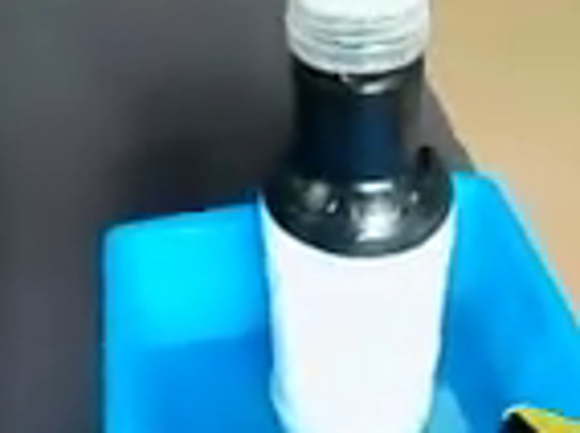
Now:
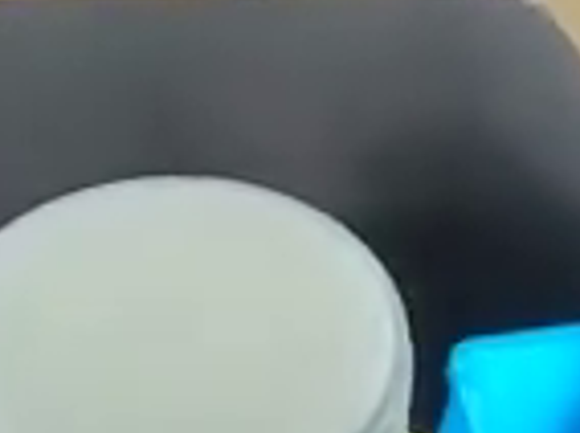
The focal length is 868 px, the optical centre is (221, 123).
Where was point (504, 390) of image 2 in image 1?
[172, 271]
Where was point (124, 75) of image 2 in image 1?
out of view
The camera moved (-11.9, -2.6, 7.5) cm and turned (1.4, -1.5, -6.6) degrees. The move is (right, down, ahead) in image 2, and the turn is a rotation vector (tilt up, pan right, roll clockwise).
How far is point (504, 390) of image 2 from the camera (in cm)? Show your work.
Same point in image 1: (172, 271)
Lens distortion: too large to triangulate
Estimated depth ≈ 28.7 cm
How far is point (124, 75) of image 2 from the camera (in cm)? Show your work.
Same point in image 1: out of view, so can't triangulate
Estimated depth ≈ 57.4 cm
